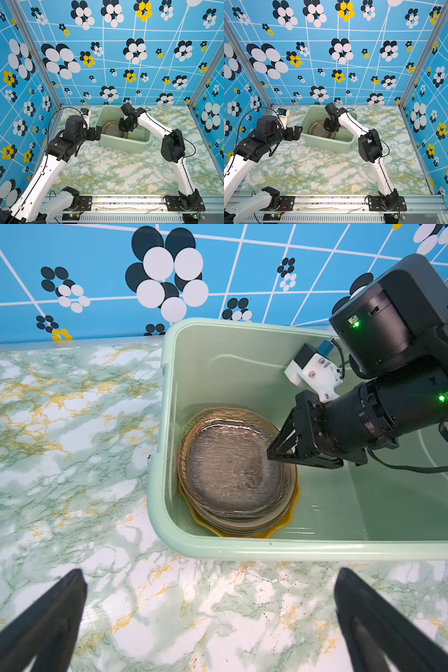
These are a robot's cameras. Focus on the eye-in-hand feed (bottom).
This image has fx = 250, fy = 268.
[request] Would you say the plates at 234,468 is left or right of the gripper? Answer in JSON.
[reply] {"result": "right"}
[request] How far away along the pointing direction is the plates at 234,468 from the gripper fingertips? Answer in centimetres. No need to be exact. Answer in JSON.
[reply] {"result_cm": 27}
